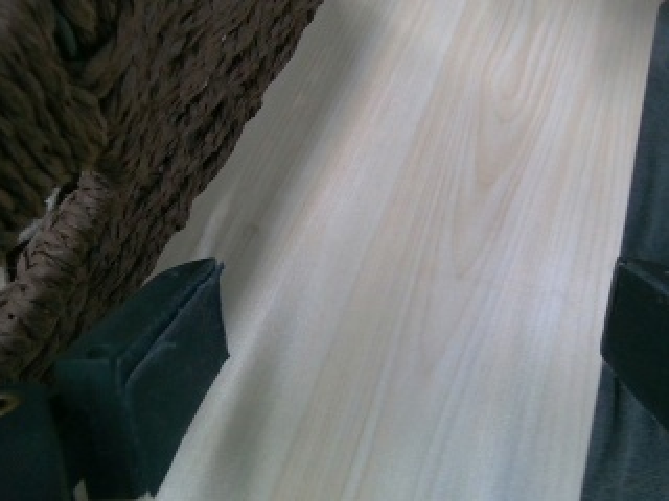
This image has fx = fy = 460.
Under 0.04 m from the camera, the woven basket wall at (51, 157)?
No.

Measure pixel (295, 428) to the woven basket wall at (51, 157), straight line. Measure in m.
Close to 0.113 m.

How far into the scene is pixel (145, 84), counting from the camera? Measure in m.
Approximately 0.092 m.

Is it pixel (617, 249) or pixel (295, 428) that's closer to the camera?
That's pixel (295, 428).

